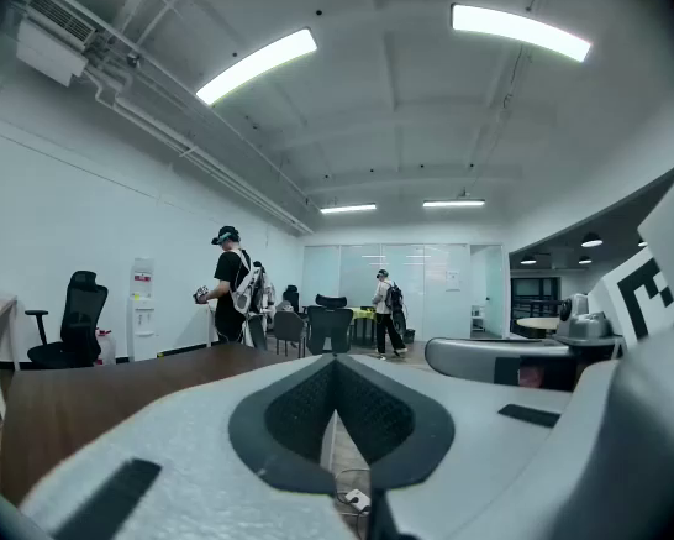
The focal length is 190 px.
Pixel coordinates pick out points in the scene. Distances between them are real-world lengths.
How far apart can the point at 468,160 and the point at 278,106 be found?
3.62m

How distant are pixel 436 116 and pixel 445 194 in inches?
92.75

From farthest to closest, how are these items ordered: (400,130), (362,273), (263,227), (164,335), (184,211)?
(362,273) > (263,227) > (400,130) > (184,211) > (164,335)

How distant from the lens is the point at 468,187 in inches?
144.02

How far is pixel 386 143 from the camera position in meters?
2.92

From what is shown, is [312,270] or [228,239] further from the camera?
[312,270]

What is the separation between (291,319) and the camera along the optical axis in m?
2.42

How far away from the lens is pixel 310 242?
523.1cm

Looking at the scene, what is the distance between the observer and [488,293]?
14.246ft

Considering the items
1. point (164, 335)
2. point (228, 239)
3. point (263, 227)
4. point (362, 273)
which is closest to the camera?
point (228, 239)

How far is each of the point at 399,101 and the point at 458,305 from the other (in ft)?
13.84

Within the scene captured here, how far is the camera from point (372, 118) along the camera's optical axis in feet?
7.75

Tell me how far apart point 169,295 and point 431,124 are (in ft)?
15.11

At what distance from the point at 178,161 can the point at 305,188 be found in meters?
2.77

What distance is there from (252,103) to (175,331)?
3491 mm

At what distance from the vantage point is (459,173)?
321.7 centimetres

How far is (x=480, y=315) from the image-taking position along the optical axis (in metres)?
4.46

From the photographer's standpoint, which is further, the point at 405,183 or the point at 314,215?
the point at 314,215

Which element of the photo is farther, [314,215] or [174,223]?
[314,215]

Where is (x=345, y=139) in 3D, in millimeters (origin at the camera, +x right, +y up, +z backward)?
(154, 2331, -2898)

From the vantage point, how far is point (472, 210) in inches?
158.98

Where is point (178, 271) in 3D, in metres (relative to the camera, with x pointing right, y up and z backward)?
(-2.198, -0.036, -2.120)

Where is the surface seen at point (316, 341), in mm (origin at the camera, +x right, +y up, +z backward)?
(-239, -854, -2139)
